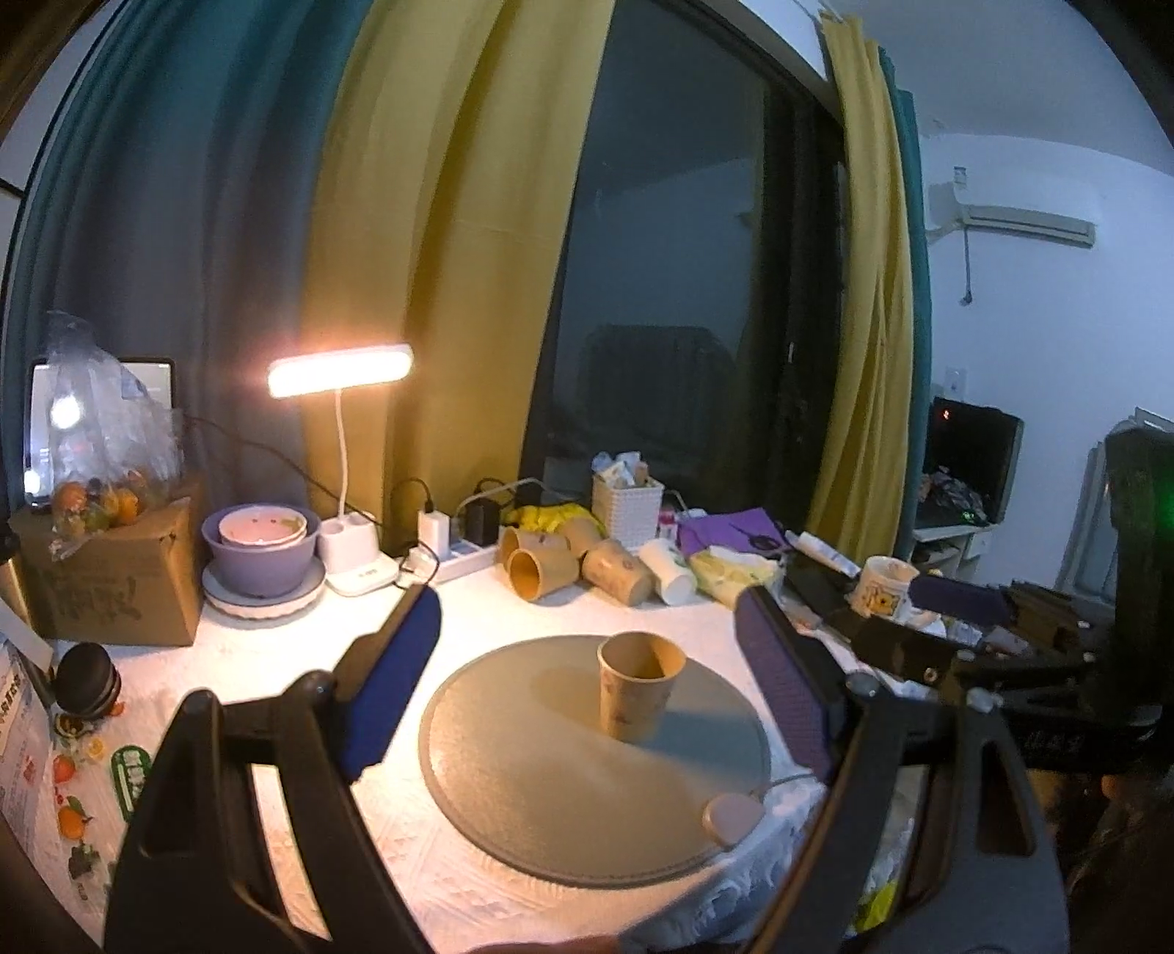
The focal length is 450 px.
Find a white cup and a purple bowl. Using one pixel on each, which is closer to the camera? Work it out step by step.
White cup: at (662, 558), depth ≈ 61.3 cm
Purple bowl: at (250, 571), depth ≈ 39.5 cm
Compare the depths: 39.5 < 61.3
Closer to the camera: purple bowl
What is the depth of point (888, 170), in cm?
93.9
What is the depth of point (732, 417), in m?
1.329
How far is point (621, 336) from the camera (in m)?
0.930
